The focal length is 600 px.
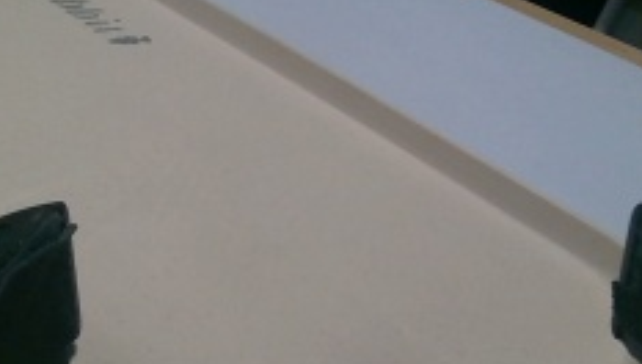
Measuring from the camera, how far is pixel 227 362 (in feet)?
0.529

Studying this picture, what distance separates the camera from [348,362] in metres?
0.171

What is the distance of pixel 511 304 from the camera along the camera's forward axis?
0.670 ft

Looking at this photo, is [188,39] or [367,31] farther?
[367,31]

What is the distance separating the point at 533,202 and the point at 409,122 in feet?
0.201

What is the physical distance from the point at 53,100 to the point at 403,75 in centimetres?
17.8

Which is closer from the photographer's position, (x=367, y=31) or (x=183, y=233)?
(x=183, y=233)

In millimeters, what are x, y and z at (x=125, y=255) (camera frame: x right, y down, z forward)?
(-60, 22, 182)

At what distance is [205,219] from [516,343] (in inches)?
4.27

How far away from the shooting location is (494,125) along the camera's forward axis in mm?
305

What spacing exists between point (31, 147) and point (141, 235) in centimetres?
5.9

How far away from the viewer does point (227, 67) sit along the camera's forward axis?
0.284 meters

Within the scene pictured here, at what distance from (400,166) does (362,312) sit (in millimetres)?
84

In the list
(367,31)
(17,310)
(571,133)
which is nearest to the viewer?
(17,310)

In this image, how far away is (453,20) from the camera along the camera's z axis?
409 millimetres

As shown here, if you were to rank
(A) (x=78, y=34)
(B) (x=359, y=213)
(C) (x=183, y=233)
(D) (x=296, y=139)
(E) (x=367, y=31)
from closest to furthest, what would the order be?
(C) (x=183, y=233), (B) (x=359, y=213), (D) (x=296, y=139), (A) (x=78, y=34), (E) (x=367, y=31)

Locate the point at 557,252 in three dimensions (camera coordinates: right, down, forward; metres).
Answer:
(0.090, 0.027, 0.232)

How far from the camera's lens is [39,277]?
0.241 feet

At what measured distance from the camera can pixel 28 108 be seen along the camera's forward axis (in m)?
0.227

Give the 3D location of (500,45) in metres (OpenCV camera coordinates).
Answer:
(0.115, -0.088, 0.392)

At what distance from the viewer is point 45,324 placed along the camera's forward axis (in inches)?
2.96

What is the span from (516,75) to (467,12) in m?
0.089

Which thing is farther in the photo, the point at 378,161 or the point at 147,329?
the point at 378,161
